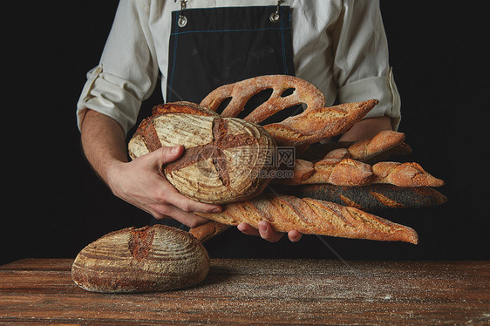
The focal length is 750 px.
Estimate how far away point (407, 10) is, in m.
1.935
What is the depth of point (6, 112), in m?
1.876
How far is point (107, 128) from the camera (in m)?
1.497
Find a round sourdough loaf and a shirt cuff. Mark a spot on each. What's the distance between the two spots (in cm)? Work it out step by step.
Round sourdough loaf: at (208, 152), depth ≈ 117.0 cm
Shirt cuff: at (108, 98), depth ≈ 153.5 cm
Offset across the image ≈ 25.2 cm
Depth offset = 153.5 − 117.0 = 36.5 cm
Distance = √(offset across the image² + depth offset²) = √(25.2² + 36.5²) = 44.4 cm
